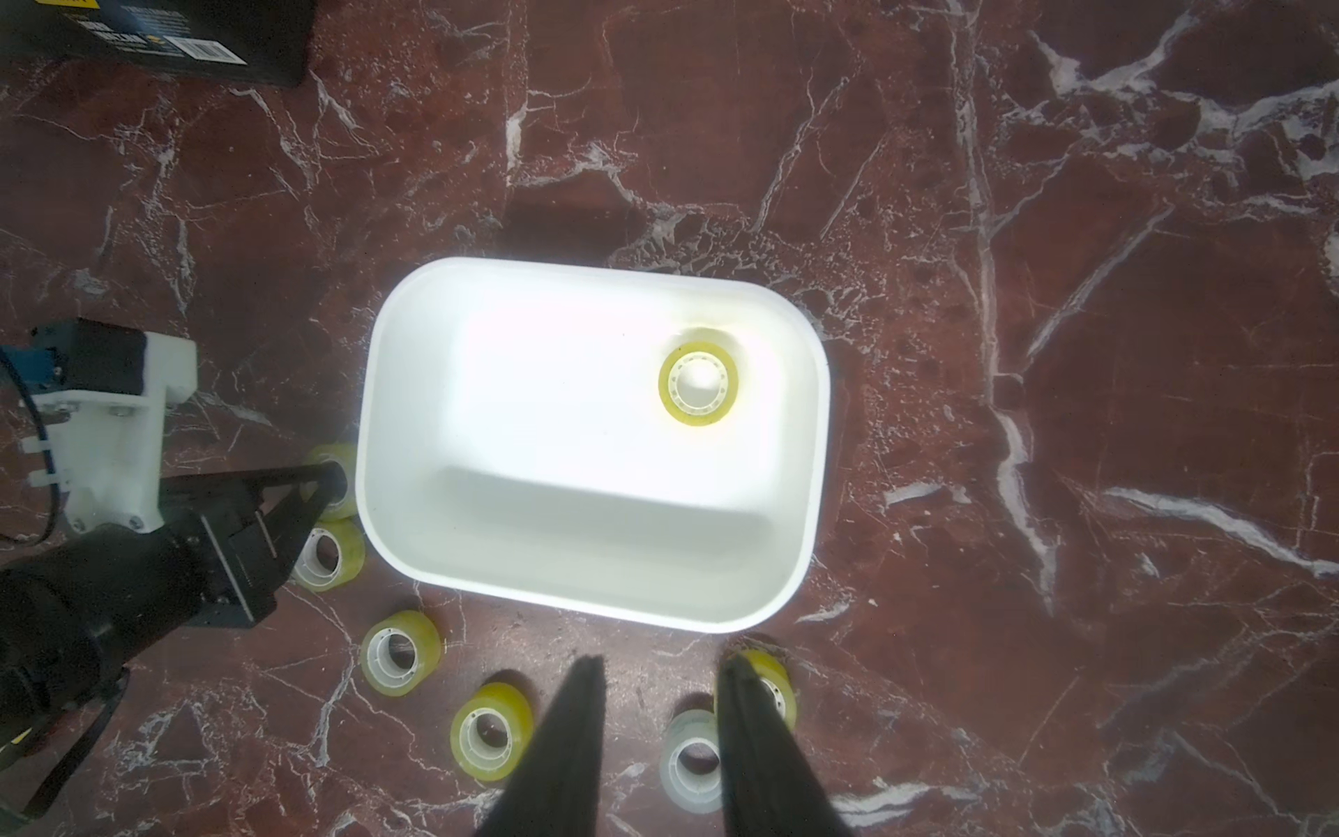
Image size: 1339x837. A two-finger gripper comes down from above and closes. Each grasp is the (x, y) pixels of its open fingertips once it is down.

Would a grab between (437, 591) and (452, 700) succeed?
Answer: No

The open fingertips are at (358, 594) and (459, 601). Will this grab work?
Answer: No

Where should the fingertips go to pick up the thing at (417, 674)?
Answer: [[380, 603], [431, 693]]

